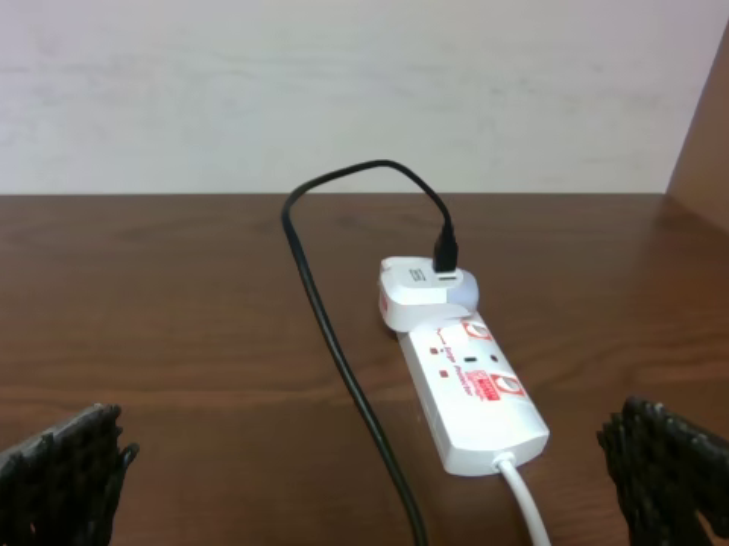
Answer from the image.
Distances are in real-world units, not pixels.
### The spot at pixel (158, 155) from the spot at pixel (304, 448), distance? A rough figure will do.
Straight line: 16 inches.

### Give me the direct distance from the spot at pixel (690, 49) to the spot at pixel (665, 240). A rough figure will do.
Straight line: 10 inches.

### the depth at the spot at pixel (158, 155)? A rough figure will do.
22 inches, roughly.

